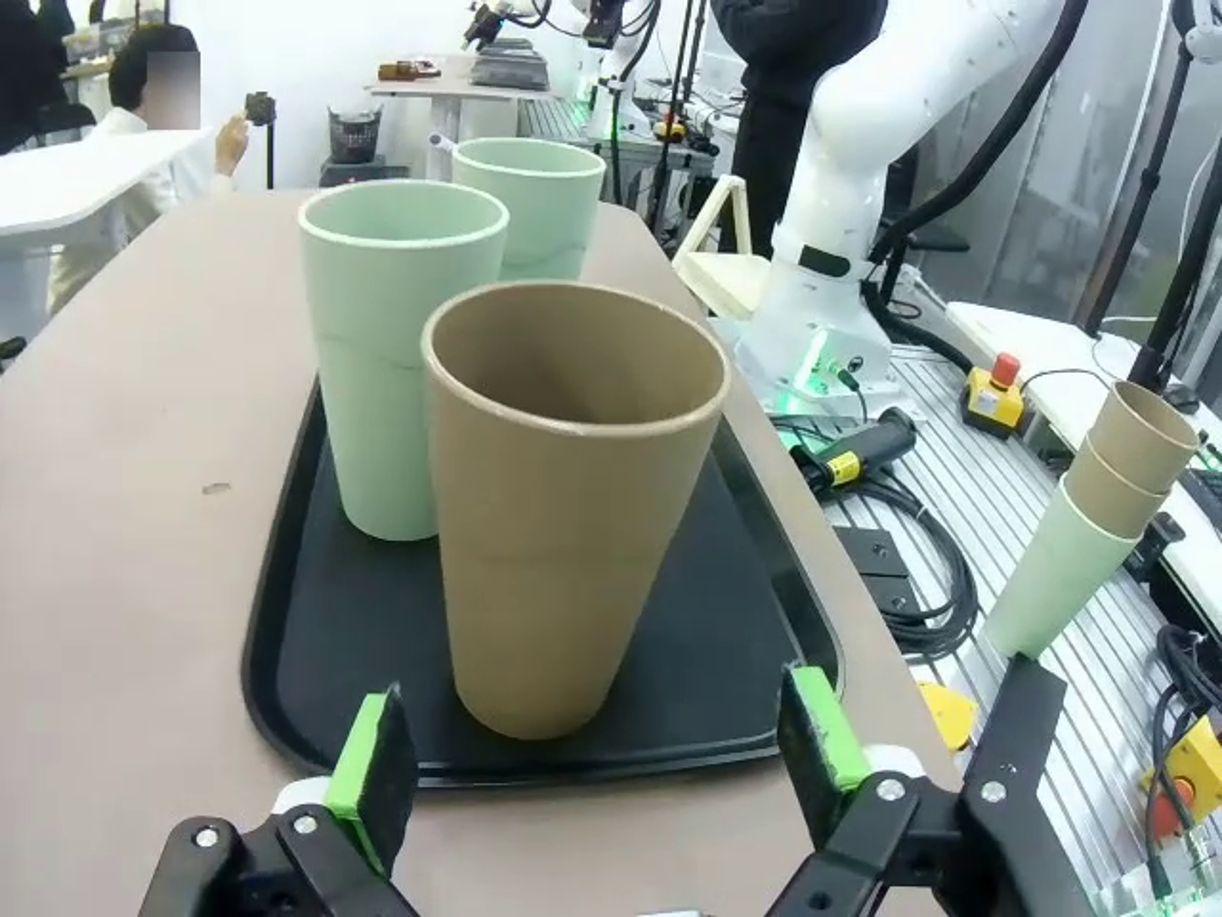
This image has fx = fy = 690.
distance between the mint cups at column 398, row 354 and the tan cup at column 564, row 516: 12.4 cm.
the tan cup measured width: 7.3 cm.
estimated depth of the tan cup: 17.4 cm.
